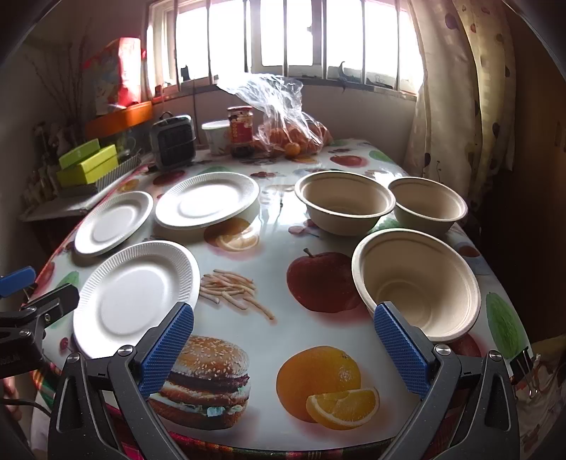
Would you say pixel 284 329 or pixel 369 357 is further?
pixel 284 329

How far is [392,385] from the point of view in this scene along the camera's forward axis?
12.7 centimetres

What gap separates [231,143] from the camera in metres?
0.513

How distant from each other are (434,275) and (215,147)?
0.583m

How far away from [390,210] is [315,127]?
1.365 feet

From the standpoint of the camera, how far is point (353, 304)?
193 mm

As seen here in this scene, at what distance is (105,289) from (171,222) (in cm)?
13.5

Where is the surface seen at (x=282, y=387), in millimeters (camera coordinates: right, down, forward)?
(0, 109, 135)

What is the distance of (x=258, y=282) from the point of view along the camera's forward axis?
8.56 inches

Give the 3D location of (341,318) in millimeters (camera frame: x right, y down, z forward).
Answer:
(53, 70, 182)

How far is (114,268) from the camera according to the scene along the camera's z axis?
0.729 feet

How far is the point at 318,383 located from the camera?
13.7 cm

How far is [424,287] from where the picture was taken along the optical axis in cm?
19.3

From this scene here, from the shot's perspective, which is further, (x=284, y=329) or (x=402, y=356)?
(x=284, y=329)

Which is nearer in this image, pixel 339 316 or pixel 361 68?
pixel 339 316

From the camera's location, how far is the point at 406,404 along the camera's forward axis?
0.366 ft

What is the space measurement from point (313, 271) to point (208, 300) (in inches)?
4.40

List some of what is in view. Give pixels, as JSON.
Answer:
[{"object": "curtain", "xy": [460, 88]}]
